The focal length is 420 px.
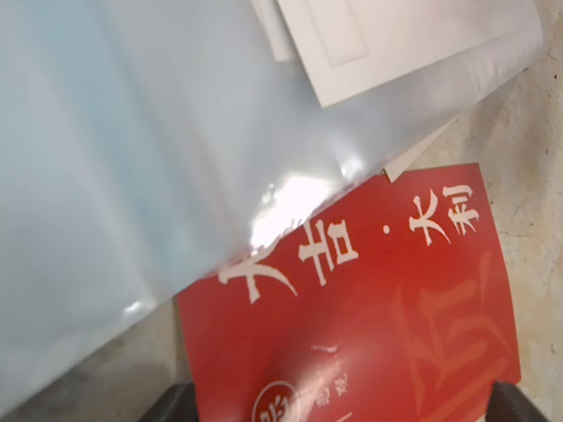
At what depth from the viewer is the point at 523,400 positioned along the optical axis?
83 millimetres

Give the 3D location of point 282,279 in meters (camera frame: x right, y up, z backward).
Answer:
(0.001, -0.017, -0.122)

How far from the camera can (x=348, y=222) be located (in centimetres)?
13.7

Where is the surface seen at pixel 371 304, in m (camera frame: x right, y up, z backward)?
(0.030, -0.028, -0.137)

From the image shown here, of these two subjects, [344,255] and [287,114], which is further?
[344,255]

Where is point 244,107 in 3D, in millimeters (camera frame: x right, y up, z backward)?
(-8, 21, -93)

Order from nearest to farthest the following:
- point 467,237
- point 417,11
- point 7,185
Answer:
point 7,185 < point 417,11 < point 467,237

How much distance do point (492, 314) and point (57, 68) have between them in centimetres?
17.4

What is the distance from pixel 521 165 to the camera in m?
0.209

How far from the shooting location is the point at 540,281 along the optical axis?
205 mm

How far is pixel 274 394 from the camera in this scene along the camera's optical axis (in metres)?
0.117

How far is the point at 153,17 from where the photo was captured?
0.083m

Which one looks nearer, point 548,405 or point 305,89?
point 305,89

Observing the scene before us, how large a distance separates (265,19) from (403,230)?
8.8 centimetres

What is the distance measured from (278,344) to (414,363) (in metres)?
0.055

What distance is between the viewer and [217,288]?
111 millimetres

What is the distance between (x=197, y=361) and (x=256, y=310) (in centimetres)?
1.8

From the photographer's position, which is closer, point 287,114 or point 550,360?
point 287,114

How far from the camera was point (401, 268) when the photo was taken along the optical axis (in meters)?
0.147

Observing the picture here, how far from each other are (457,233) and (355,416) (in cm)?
7.9

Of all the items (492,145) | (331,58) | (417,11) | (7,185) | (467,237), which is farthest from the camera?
(492,145)

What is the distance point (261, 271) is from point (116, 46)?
2.46 inches

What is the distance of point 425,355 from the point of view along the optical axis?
148 millimetres
